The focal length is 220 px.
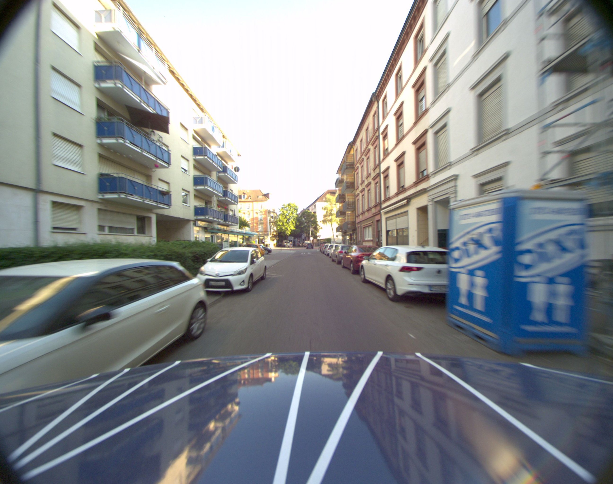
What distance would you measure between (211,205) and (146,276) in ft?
73.4

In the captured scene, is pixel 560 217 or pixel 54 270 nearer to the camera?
pixel 560 217

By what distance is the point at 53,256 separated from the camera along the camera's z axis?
6.83m

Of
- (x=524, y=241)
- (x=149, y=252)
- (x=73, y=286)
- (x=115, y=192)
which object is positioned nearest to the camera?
(x=73, y=286)

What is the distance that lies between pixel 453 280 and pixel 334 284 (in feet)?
16.5

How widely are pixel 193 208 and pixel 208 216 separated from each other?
4.79 feet

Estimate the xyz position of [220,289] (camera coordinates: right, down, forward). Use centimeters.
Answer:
(-266, 138, 654)

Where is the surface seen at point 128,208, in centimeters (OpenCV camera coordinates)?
(-1039, -209, 1247)

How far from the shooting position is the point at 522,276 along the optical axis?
2756mm

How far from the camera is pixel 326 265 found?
15347mm

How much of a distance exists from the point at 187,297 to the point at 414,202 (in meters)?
13.0

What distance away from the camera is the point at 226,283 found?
6.56 m

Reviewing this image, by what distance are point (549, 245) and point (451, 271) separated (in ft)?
4.14

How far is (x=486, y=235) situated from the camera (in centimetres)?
312

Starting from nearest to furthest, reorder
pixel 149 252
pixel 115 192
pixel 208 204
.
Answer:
pixel 149 252
pixel 115 192
pixel 208 204

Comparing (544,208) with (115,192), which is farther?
(115,192)

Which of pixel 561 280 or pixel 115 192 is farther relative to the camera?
pixel 115 192

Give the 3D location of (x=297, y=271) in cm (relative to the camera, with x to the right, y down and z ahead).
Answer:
(-59, 162, 1266)

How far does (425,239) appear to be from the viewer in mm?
12735

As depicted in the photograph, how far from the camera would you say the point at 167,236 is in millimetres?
19182

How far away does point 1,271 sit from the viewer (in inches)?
266

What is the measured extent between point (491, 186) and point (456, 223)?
5946mm

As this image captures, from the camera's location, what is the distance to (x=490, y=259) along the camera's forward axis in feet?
9.97
